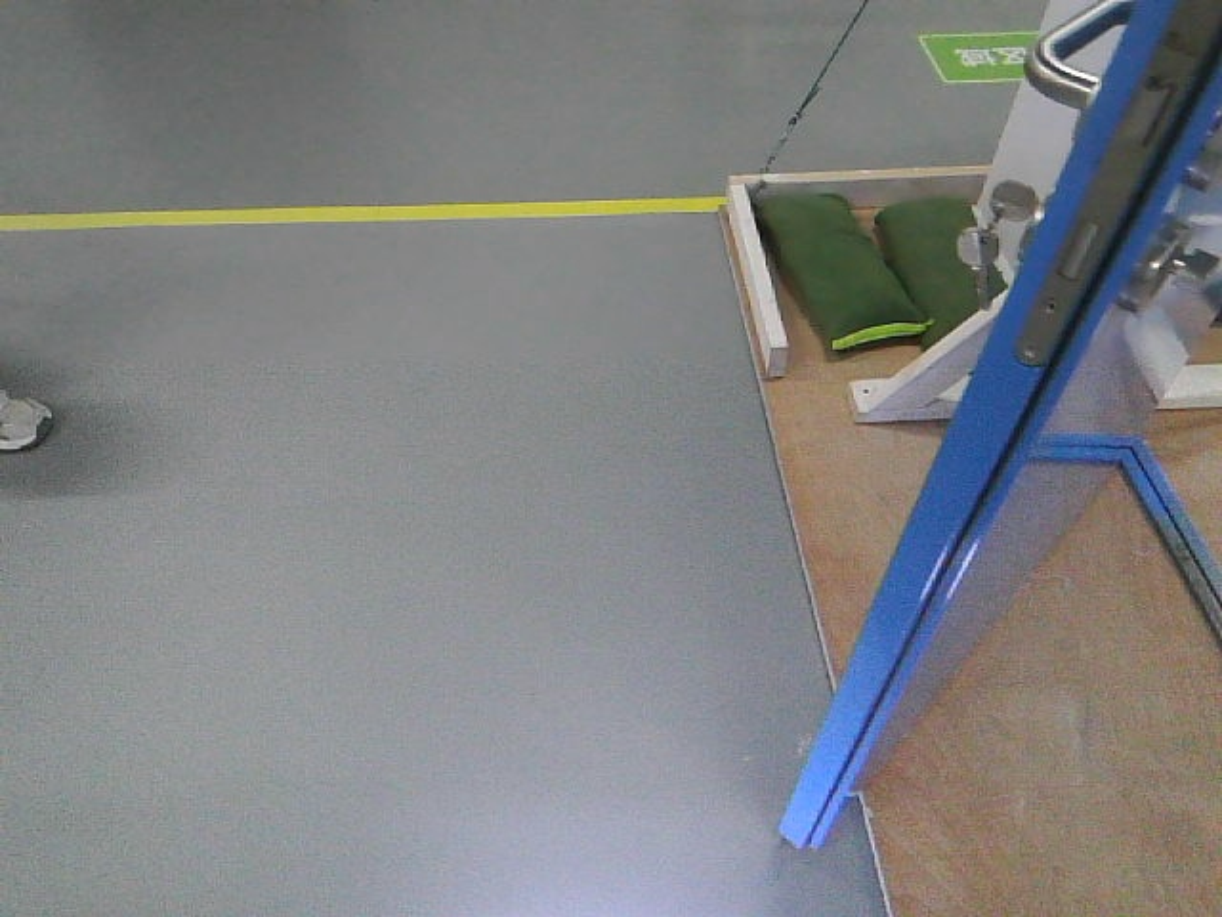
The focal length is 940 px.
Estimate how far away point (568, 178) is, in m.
2.187
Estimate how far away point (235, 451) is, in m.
1.706
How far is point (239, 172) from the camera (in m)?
2.366
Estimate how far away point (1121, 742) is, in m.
1.294
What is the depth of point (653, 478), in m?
1.644
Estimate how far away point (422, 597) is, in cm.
148.2
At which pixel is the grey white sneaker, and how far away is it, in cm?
(25, 423), 166.8 cm
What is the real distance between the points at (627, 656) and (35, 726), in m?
0.857
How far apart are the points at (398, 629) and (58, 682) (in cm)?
49.3
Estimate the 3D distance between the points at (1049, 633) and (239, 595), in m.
1.264
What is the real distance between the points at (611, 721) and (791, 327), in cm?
87.9
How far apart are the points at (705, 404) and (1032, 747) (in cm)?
79.0
